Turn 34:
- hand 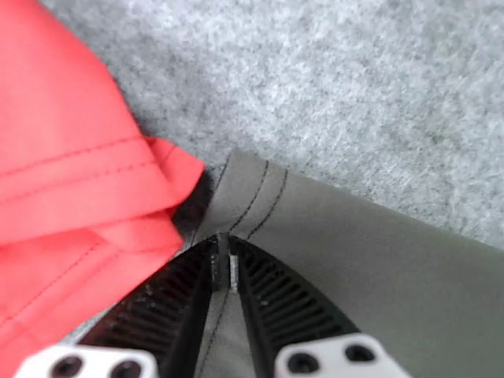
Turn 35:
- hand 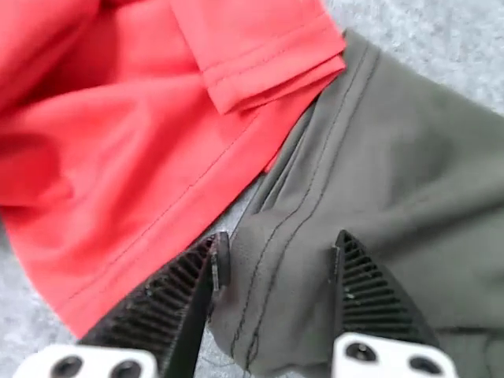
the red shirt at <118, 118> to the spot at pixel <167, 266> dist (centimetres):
6.4
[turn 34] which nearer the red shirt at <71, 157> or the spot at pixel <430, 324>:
red shirt at <71, 157>
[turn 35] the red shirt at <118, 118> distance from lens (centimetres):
13.9
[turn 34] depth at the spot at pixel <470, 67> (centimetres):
11.4
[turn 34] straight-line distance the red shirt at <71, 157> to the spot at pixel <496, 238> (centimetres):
14.0
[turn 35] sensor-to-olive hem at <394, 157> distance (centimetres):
14.9
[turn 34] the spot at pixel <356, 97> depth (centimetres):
11.5
